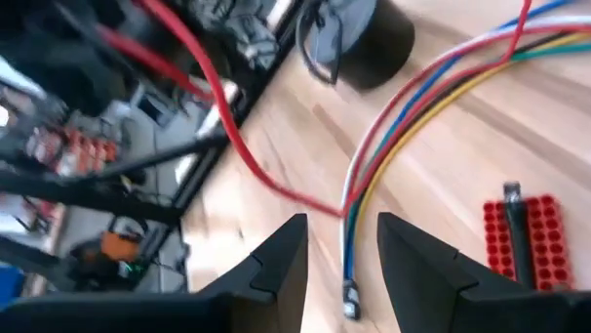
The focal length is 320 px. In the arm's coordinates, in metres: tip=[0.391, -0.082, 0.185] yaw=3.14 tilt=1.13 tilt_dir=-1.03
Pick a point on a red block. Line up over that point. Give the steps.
Red block: at (551, 263)
Going straight down, the gripper lands at: (525, 292)
Error right in the image ≈ 0.024 m
Error up in the image ≈ 0.013 m
Image right, in the arm's axes = (cos(yaw), sin(yaw)) = (cos(3.14), sin(3.14)) = (-1.000, 0.002)
Image up, in the arm's axes = (-sin(yaw), cos(yaw)) = (-0.002, -1.000)
Move = error right × image right + error up × image up = 0.024 × (-1.000, 0.002) + 0.013 × (-0.002, -1.000) = (-0.024, -0.013) m
Goal = tip + move = (0.391, -0.082) + (-0.024, -0.013) = (0.367, -0.095) m
Length of the move = √((-0.024)² + (-0.013)²) = 0.027 m
Lined up already (within 0.02 m)? 0.027 ≥ 0.02, so no
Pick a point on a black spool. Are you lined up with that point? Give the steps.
Black spool: at (375, 27)
Going straight down, the gripper lands at: (525, 292)
Error right in the image ≈ -0.036 m
Error up in the image ≈ 0.252 m
Image right, in the arm's axes = (cos(yaw), sin(yaw)) = (cos(3.14), sin(3.14)) = (-1.000, 0.002)
Image up, in the arm's axes = (-sin(yaw), cos(yaw)) = (-0.002, -1.000)
Move = error right × image right + error up × image up = -0.036 × (-1.000, 0.002) + 0.252 × (-0.002, -1.000) = (0.035, -0.252) m
Goal = tip + move = (0.391, -0.082) + (0.035, -0.252) = (0.426, -0.334) m
Length of the move = √(0.035² + (-0.252)²) = 0.254 m
Lined up (within 0.02 m)? 0.254 ≥ 0.02, so no
